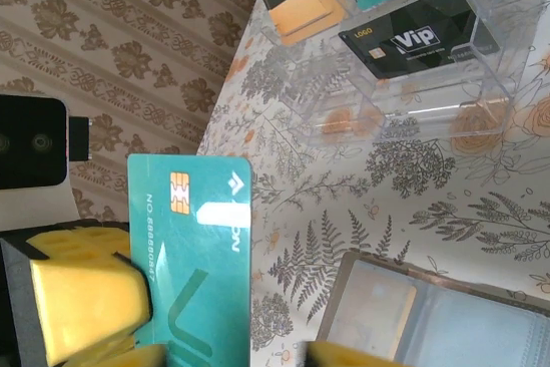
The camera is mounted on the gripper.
- Moving a pointer leftward across the image, is the orange card at (303,1) reached after the black VIP card at (418,39)? Format: JSON
- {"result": "yes"}
- If paper is unrolled rightward across the image from beyond both, which of the orange card at (303,1) or the black VIP card at (418,39) vanishes under it second? Format: JSON
- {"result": "the black VIP card"}
